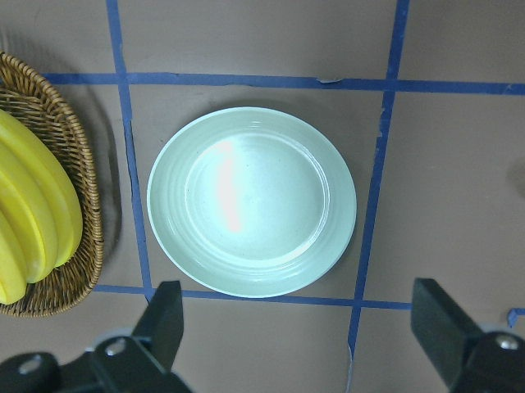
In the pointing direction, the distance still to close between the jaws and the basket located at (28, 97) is 202 mm.
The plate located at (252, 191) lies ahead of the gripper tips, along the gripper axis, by 217 mm.
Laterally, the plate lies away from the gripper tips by 33 mm to the left.
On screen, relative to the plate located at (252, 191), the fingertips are lower.
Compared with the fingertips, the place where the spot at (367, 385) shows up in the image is lower.
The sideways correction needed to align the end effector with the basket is 233 mm to the left.
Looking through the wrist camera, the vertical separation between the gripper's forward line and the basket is 86 mm up.
